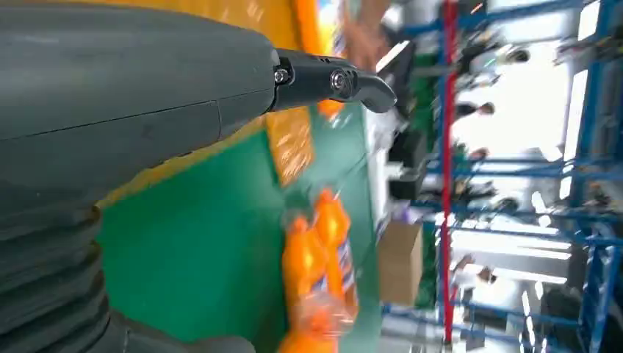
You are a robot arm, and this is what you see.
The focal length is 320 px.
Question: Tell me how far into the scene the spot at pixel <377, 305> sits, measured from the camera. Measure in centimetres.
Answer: 88.3 centimetres

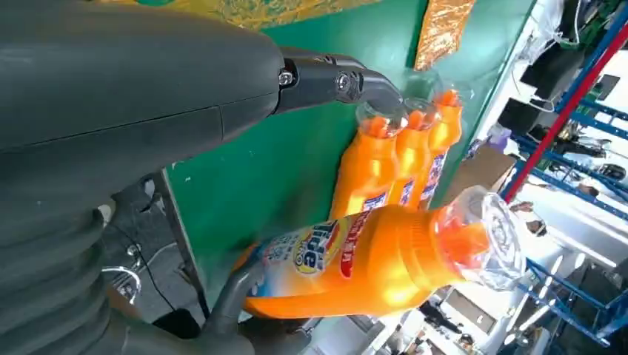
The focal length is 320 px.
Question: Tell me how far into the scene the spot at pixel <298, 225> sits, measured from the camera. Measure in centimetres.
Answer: 42.2 centimetres

